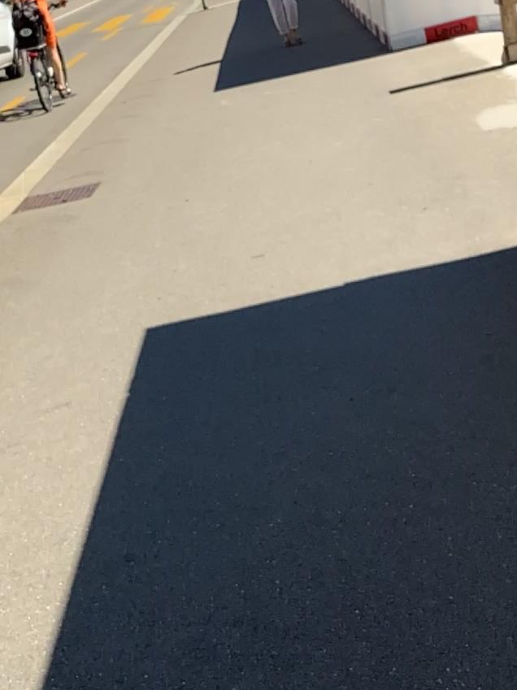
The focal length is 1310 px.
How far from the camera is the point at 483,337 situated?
425cm

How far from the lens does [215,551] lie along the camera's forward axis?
320cm

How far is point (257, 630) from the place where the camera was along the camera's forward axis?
9.27 feet

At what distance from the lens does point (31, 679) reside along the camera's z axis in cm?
284

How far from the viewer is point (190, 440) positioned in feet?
12.8

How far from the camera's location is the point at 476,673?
2535 mm

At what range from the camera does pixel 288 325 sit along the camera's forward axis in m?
4.75
